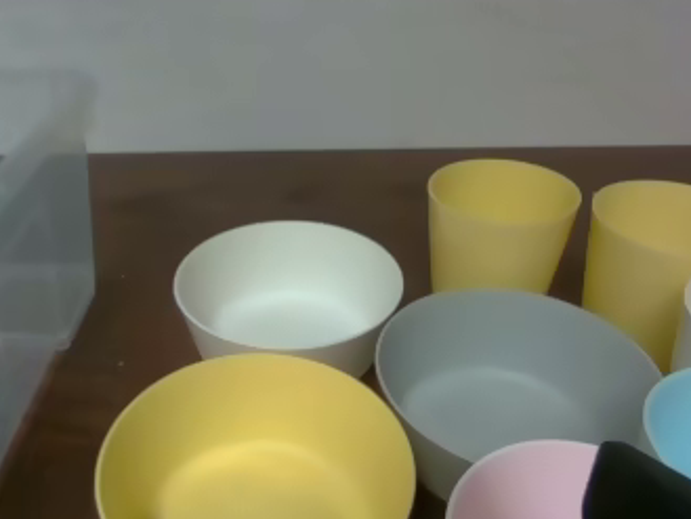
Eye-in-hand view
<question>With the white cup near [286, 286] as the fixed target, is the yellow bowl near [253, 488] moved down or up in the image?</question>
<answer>up</answer>
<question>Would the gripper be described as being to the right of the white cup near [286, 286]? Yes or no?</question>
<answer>no</answer>
